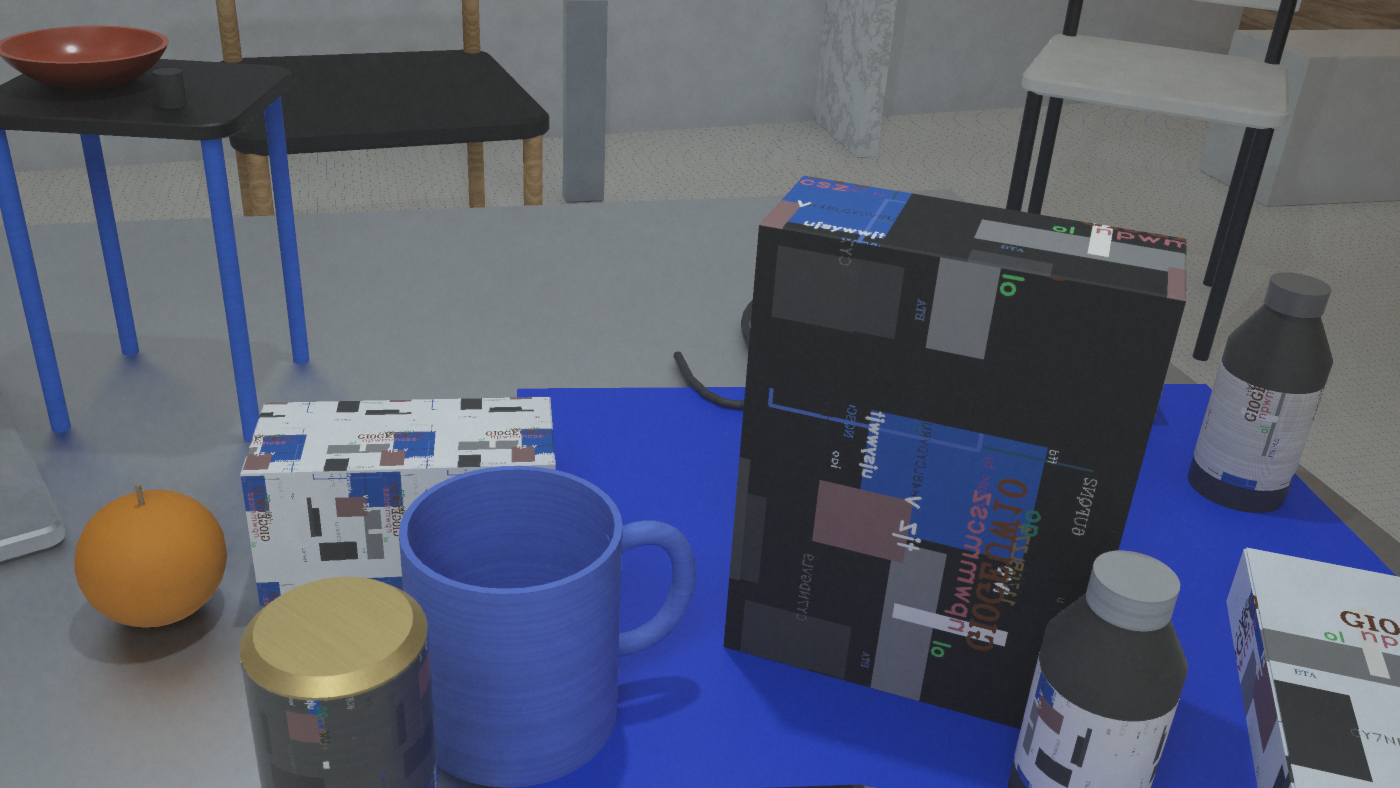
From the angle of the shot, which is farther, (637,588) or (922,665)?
(637,588)

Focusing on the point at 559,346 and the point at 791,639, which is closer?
the point at 791,639

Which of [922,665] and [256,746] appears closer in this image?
[256,746]

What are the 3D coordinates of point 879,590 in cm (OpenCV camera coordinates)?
(7.6, 8.3, 51.5)

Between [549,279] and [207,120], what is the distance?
338 millimetres

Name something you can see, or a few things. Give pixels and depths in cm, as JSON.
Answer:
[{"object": "box", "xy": [367, 477], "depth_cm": 54.1}]

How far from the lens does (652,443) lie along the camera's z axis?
28.04 inches

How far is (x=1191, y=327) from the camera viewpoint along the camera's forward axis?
2.356 metres

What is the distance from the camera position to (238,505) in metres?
0.636

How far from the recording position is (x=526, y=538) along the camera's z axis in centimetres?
52.1

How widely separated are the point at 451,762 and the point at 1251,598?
36.5cm

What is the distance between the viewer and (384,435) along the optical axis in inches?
22.18

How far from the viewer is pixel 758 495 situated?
514 millimetres

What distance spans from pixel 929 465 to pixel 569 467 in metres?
0.262

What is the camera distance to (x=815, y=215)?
46.9cm

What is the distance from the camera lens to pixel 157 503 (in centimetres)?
53.6

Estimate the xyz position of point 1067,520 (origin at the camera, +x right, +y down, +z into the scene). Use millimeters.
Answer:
(141, 49, 471)

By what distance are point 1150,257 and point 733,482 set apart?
0.954 ft
